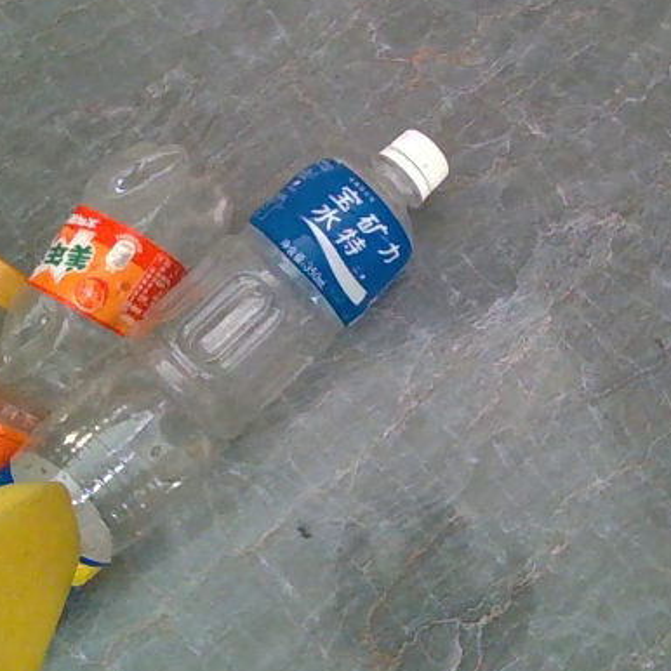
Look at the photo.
Prompt: How far is the blue-labelled bottle at (x=284, y=305) beyond where the jaws currently end, along the gripper axis (centimetres)? Round it.
Response: I'd say 18 cm.

Prompt: Need the left-right offset of the blue-labelled bottle at (x=284, y=305) wrt the fingertips. (in centimetres) Round it.
Response: Close to 5 cm to the left.

